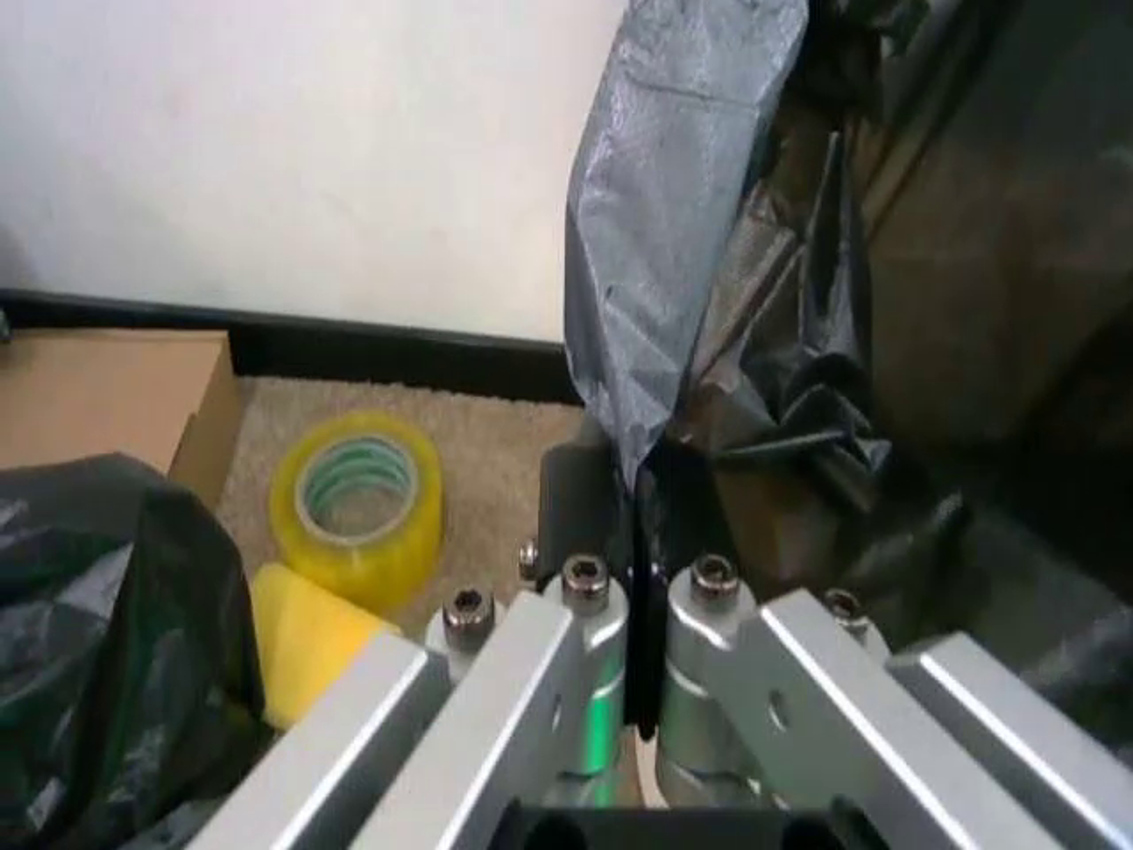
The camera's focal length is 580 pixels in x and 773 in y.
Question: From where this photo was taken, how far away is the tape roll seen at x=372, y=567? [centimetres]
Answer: Approximately 39.8 cm.

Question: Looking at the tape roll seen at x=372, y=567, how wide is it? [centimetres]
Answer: Approximately 12.8 cm.

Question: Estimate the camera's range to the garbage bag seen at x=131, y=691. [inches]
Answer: Approximately 10.6 in.

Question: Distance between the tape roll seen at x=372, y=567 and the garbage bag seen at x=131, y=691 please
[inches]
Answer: Approximately 5.9 in.

